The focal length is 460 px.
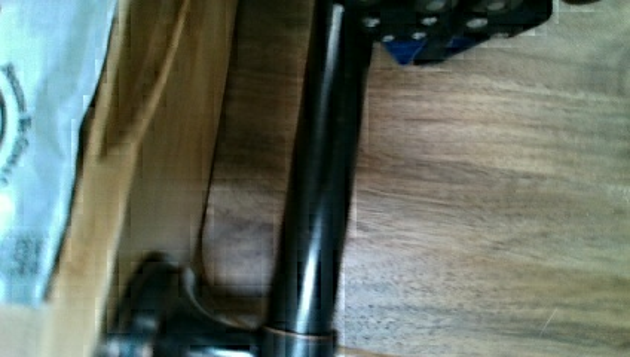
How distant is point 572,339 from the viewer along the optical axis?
0.208 m

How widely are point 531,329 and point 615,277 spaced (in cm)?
4.8

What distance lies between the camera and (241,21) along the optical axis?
0.732 ft

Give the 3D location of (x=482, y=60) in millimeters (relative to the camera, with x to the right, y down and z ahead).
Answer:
(79, -56, 226)

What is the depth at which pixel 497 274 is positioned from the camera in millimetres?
211

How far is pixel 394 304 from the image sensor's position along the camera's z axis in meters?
0.207

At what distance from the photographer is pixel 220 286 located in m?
0.204

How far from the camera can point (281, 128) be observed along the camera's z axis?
0.710 ft

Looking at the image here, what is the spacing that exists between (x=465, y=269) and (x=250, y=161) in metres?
0.111

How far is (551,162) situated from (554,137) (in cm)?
1.3

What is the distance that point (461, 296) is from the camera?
0.209m

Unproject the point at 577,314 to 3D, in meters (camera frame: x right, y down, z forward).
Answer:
(0.117, 0.064, 0.210)

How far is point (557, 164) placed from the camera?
0.722ft

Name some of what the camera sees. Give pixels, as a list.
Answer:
- handle [320, 185]

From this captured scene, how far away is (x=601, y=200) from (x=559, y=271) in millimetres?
40
